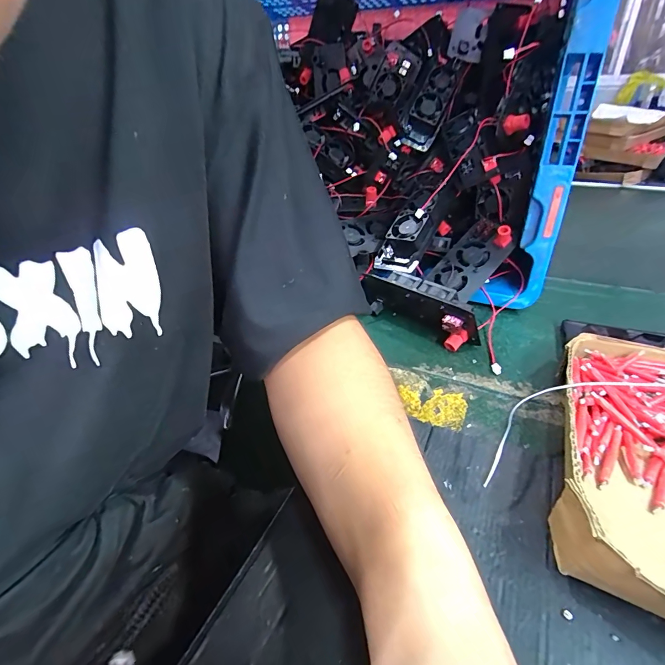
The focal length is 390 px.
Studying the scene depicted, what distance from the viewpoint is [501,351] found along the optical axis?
0.38 m

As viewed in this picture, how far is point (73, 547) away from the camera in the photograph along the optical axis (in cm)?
26.8

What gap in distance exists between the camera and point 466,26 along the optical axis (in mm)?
523

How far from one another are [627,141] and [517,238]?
0.99 meters

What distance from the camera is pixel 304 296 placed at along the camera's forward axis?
26.3cm

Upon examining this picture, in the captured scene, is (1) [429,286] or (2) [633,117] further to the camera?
(2) [633,117]

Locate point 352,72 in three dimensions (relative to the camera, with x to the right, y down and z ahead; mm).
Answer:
(31, -392, 587)

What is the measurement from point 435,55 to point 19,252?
577 millimetres

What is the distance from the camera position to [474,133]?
17.87 inches

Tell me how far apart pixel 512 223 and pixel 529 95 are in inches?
5.79

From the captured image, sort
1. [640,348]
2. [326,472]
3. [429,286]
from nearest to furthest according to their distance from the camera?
[326,472]
[640,348]
[429,286]

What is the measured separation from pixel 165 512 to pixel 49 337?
18.8 cm

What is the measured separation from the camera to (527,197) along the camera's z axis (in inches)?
17.63

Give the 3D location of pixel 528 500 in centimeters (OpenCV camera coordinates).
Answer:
(12.1, 10.4, 23.4)

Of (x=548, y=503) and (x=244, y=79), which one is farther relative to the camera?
(x=548, y=503)

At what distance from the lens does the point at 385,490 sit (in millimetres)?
167

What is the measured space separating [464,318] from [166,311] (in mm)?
260

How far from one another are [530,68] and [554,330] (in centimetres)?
29.1

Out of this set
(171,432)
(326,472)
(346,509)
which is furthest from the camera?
(171,432)

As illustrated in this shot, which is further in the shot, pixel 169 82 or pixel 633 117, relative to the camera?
pixel 633 117

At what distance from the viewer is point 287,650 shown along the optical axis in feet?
0.59

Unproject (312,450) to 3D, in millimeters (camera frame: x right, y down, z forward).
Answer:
(-11, 67, 215)

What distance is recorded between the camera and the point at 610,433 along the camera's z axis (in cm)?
26.3
